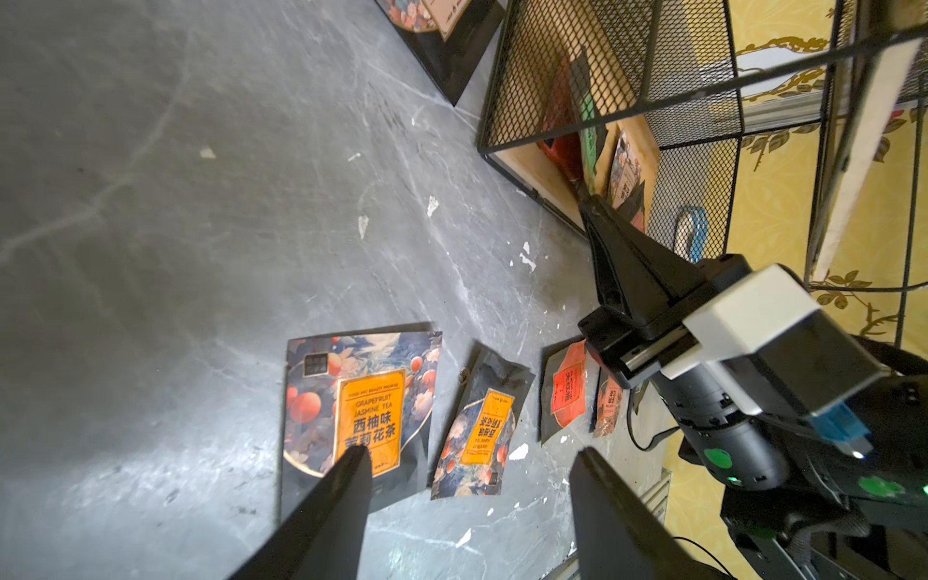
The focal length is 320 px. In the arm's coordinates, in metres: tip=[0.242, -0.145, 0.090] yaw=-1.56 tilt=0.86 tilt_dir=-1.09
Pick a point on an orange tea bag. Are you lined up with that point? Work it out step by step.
Orange tea bag: pixel (361, 402)
Spot straight below the gripper: (343, 382)
Error right in the picture ≈ 0.008 m
Error up in the picture ≈ -0.012 m
Picture right, in the arm's axes = (cos(yaw), sin(yaw)) = (cos(-1.56), sin(-1.56)) = (0.011, -1.000)
Picture up, in the arm's axes = (-sin(yaw), cos(yaw)) = (1.000, 0.011)
Move = error right × picture right + error up × picture up = 0.008 × (0.011, -1.000) + (-0.012) × (1.000, 0.011) = (-0.012, -0.008) m
Target = tip + move = (0.242, -0.145) + (-0.012, -0.008) = (0.230, -0.153) m
Distance to move = √((-0.012)² + (-0.008)²) = 0.014 m
Lined up (within 0.02 m)? 0.014 < 0.02, so yes
